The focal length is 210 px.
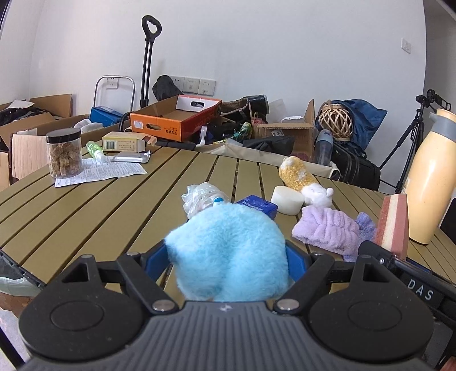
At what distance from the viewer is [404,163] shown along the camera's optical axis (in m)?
1.071

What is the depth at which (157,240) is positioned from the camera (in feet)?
0.847

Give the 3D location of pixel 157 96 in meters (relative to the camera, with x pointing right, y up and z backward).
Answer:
(-0.365, 0.494, -0.991)

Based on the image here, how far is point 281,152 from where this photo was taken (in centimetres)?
66.0

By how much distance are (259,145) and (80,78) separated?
1.282 meters

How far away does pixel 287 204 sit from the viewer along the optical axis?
14.38 inches

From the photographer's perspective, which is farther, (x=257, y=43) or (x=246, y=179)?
(x=257, y=43)

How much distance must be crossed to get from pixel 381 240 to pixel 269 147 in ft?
1.711

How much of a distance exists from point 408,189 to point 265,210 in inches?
14.58

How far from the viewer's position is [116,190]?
349 mm

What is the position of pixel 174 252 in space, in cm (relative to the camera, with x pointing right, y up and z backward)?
(-3.1, -3.6, -12.1)

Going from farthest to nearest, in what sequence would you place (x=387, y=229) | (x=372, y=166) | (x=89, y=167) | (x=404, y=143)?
(x=404, y=143)
(x=372, y=166)
(x=89, y=167)
(x=387, y=229)

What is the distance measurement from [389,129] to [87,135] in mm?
1607

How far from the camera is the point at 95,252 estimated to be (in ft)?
0.699

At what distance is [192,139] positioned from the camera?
0.724 meters

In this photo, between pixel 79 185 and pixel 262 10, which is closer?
pixel 79 185

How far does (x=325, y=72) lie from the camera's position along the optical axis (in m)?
0.951
